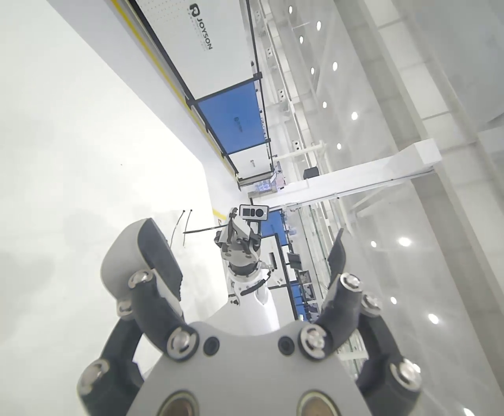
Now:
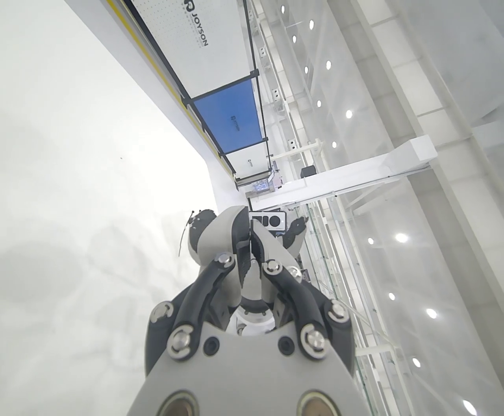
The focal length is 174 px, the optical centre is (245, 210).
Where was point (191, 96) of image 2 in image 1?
[195, 97]
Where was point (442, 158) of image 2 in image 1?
[446, 162]
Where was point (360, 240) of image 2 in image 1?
[363, 243]
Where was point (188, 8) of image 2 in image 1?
[193, 14]
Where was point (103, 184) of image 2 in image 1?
[102, 184]
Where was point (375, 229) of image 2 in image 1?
[378, 232]
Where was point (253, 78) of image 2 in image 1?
[256, 81]
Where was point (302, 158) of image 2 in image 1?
[306, 159]
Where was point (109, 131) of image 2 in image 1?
[109, 138]
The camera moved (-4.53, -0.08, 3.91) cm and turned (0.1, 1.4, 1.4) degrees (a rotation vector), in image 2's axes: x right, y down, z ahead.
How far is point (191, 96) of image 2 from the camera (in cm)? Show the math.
Match in image 1: (195, 97)
Lens distortion: small
With the camera's turn undone = (195, 97) rotated by (-0.1, -1.4, -1.4) degrees = (188, 98)
Disparity in x = 188 - 191 = -3 px, too small to triangulate
Depth ≈ 181.0 cm
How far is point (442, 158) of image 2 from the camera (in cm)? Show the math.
Match in image 1: (446, 162)
Lens distortion: small
With the camera's turn undone = (446, 162) rotated by (-0.1, -1.4, -1.4) degrees = (435, 159)
Disparity in x = 435 - 442 = -7 px, too small to triangulate
Depth ≈ 247.7 cm
